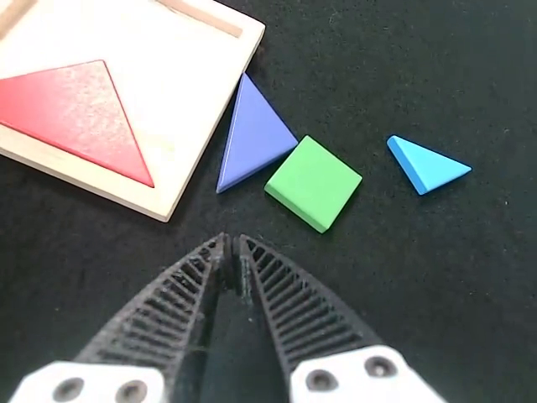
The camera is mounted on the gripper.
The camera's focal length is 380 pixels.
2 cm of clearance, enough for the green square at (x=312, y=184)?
nope
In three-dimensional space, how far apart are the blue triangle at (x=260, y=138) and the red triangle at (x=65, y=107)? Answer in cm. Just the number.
8.9
